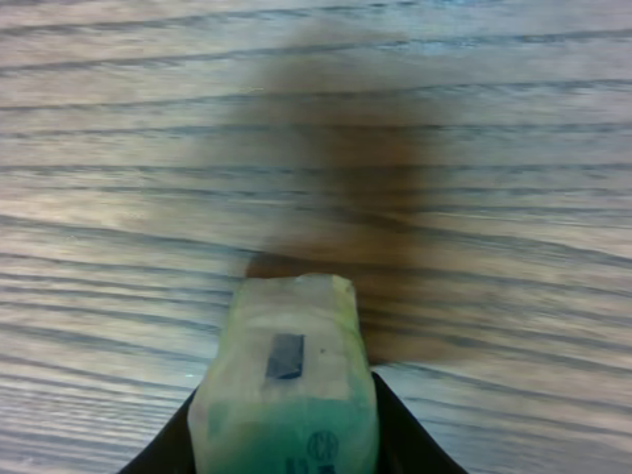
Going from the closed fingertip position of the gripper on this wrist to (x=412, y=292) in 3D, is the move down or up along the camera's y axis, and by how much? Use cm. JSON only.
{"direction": "up", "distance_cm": 2.1}

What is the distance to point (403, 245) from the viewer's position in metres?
0.098

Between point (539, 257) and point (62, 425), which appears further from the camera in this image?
point (62, 425)

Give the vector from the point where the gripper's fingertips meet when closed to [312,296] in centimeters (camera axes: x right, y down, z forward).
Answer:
(0.1, -2.1, -0.1)

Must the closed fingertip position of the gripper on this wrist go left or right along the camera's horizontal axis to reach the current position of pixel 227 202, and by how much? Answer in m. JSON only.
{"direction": "left", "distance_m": 0.019}

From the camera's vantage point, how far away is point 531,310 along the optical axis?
98 mm

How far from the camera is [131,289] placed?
108 millimetres

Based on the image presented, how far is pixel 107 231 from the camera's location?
4.12 inches

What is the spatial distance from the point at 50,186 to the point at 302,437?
0.280 feet

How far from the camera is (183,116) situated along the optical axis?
9.6 centimetres

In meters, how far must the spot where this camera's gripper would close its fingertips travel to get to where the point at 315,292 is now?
0.022

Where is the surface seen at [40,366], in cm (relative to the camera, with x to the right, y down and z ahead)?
(-7.7, 3.6, 11.7)

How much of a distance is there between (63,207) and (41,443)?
2.89 inches

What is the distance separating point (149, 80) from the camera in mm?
94

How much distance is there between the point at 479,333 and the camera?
10.1 centimetres

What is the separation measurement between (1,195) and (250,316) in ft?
0.240

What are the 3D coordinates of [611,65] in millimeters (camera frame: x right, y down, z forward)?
(58, -34, 84)

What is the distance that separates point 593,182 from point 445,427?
67 millimetres

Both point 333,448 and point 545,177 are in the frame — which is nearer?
point 333,448

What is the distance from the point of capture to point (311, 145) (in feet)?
0.310

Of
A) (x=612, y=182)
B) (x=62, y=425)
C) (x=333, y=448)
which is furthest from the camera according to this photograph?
(x=62, y=425)

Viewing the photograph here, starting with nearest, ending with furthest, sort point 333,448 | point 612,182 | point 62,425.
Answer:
point 333,448 → point 612,182 → point 62,425

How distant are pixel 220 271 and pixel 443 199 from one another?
2.16 inches

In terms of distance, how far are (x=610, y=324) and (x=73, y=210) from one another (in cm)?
13.0

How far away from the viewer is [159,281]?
0.106 metres

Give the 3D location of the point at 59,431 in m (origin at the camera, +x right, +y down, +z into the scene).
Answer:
(-0.074, 0.056, 0.122)

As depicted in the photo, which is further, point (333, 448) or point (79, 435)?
point (79, 435)
